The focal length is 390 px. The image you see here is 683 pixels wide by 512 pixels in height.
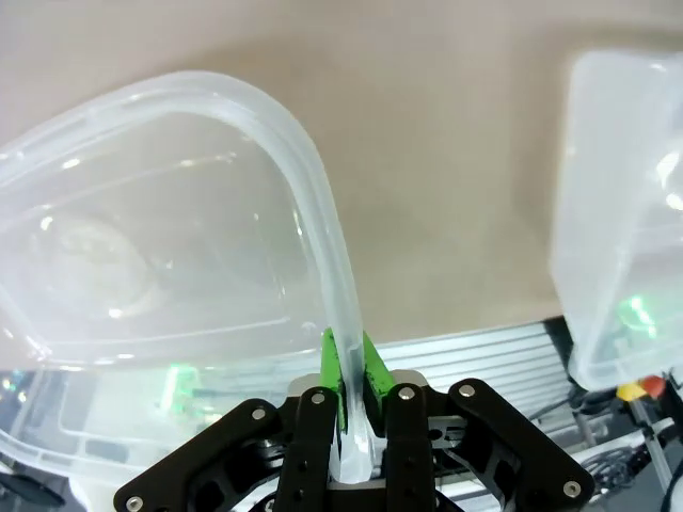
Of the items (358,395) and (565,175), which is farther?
(565,175)

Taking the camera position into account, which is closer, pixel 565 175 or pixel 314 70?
pixel 314 70

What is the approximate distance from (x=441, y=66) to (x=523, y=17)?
55 millimetres

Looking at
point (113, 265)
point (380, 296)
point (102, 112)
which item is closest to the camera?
point (102, 112)

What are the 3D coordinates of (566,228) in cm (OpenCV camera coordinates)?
(15.7, -2.5, 24.0)

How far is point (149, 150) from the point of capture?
0.177 metres

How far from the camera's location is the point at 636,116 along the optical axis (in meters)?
0.185

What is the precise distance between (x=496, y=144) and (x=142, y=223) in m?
0.207

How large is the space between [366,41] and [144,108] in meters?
0.118

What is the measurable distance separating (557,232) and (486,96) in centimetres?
11.5

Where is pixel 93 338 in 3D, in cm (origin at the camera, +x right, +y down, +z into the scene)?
(-19.3, 5.8, 25.3)

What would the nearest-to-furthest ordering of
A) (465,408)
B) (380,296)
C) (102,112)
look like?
1. (465,408)
2. (102,112)
3. (380,296)

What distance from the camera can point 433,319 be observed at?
29.1 centimetres

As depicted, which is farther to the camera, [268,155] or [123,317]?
[123,317]

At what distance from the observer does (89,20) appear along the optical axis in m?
0.147

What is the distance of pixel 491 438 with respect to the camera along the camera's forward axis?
0.091m

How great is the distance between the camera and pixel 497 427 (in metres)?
0.091

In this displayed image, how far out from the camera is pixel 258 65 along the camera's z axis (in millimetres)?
175

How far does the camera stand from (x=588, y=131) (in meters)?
0.195

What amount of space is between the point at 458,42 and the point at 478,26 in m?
0.014

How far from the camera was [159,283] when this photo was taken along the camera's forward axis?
0.222m

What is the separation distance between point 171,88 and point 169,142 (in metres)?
0.029

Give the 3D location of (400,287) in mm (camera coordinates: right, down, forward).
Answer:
(41, 16, 270)
